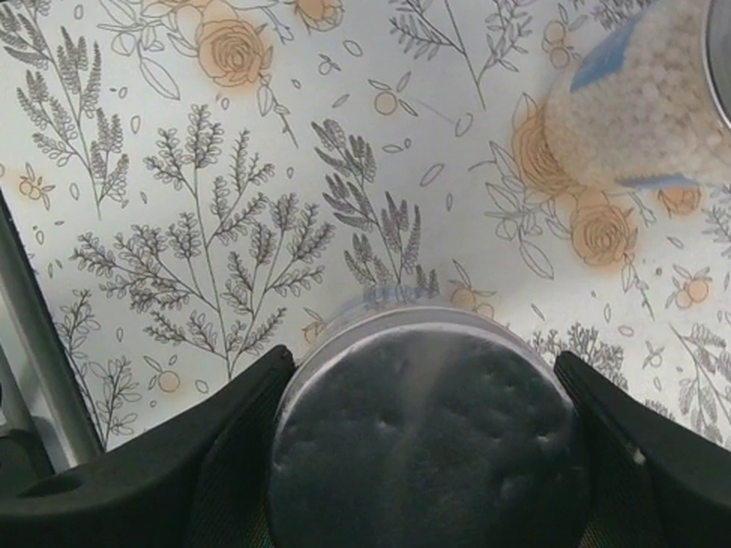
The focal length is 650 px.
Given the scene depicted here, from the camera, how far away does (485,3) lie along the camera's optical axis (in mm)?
264

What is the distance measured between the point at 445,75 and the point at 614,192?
0.291 feet

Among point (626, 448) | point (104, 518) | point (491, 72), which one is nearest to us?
point (104, 518)

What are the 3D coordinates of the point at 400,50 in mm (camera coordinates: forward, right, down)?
(267, 15, -92)

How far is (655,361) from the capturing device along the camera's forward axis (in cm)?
27.9

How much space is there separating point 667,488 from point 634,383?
0.734ft

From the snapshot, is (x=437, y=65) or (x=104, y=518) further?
(x=437, y=65)

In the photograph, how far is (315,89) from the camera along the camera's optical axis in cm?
26.9

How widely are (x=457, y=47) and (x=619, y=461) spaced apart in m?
0.212

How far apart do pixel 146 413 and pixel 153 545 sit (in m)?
0.224

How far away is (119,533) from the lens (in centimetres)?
6.6

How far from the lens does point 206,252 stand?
278 mm

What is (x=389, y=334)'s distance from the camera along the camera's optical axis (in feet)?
0.354

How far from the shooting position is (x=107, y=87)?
10.67 inches

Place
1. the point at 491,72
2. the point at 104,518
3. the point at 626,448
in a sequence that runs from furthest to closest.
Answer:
the point at 491,72, the point at 626,448, the point at 104,518

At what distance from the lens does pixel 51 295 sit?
0.280m

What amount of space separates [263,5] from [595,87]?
0.140 meters

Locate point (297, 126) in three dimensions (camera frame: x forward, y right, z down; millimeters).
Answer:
(271, -27, -61)

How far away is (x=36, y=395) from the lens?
0.936 ft

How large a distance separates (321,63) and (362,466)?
20.1 centimetres

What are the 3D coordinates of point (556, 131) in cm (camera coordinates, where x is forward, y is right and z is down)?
(24.8, 7.5, -5.6)

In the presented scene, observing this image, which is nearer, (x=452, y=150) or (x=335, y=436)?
(x=335, y=436)
